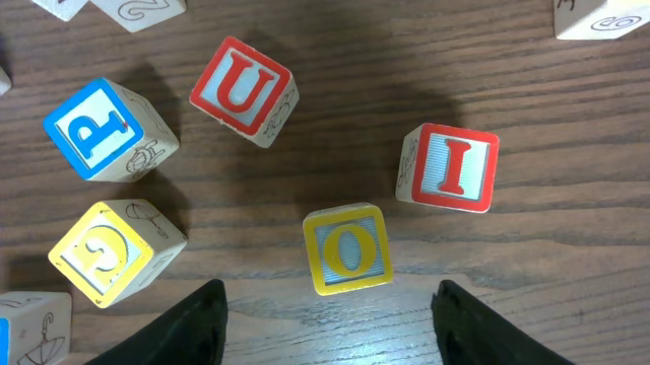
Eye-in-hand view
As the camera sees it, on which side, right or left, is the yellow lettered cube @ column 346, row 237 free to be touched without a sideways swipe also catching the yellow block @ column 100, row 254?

right

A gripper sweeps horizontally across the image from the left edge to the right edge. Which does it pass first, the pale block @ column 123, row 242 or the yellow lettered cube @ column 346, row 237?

the pale block

